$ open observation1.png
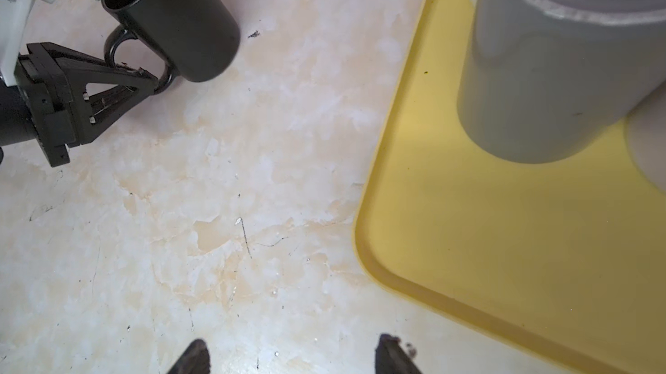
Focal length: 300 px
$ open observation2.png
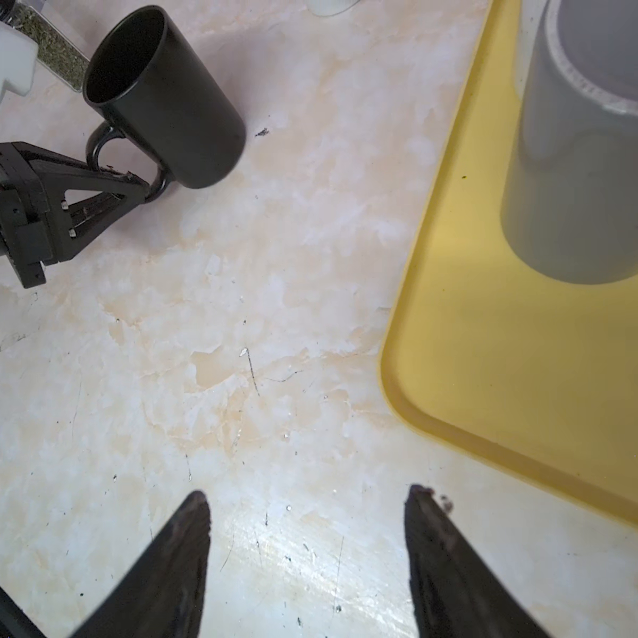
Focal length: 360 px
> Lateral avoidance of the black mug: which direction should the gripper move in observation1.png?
Right
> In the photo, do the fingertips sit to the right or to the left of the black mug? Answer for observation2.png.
Right
